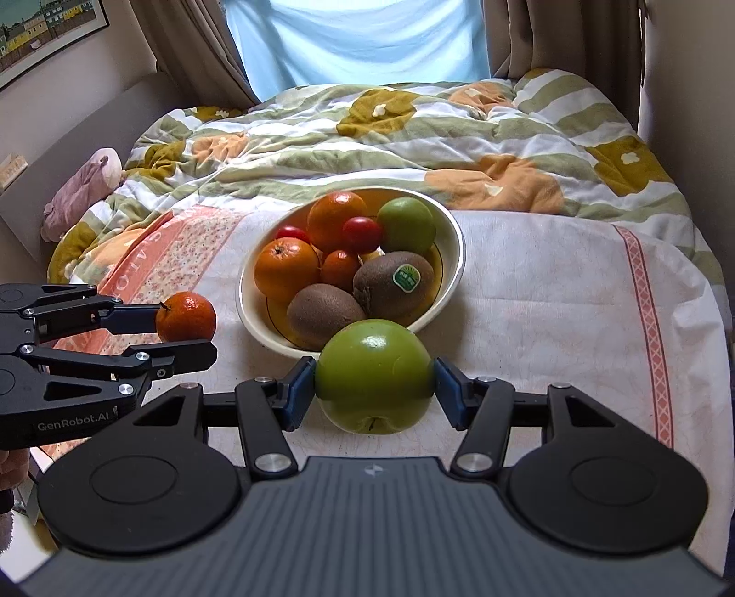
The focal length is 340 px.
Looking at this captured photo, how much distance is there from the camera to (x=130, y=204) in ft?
2.921

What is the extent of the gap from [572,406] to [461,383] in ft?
0.117

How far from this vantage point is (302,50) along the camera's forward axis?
4.267 feet

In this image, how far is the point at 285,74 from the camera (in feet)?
4.628

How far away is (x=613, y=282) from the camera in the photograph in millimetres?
245

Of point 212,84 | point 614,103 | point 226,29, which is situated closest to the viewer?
point 614,103

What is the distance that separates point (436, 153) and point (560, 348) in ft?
2.038

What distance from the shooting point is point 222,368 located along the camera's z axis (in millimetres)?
274

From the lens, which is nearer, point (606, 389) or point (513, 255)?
point (606, 389)

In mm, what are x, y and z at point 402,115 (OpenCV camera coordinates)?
(83, -449, 843)

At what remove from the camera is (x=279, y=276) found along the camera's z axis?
273mm

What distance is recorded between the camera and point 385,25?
1149mm

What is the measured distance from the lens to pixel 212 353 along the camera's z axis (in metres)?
0.171

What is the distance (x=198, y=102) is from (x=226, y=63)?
269 millimetres

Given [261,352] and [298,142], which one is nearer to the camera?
[261,352]

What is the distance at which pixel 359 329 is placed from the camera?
0.135m

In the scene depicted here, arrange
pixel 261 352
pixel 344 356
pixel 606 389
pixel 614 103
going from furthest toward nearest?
pixel 614 103 → pixel 261 352 → pixel 606 389 → pixel 344 356

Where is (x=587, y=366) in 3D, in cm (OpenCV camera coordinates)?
(15.6, 6.1, 20.8)

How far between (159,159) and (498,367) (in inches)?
51.14

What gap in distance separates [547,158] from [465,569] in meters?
0.760

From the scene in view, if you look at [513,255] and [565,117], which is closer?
[513,255]

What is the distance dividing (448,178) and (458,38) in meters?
0.937

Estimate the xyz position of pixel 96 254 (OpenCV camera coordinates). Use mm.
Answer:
(-792, -81, 749)
